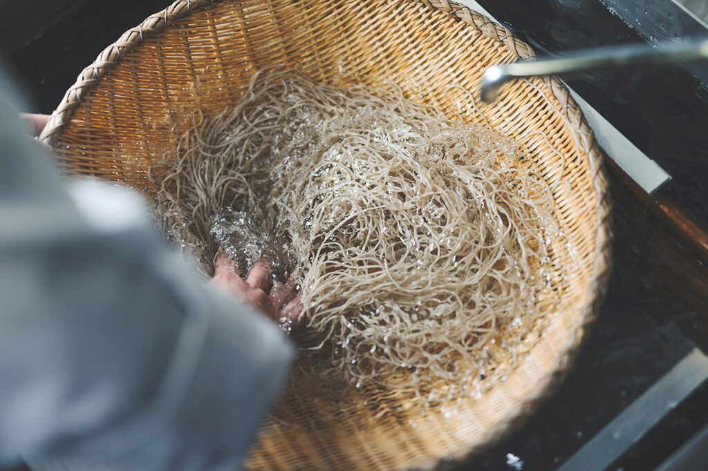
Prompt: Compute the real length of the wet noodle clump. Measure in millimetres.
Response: 360 millimetres

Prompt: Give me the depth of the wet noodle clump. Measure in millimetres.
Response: 772 millimetres

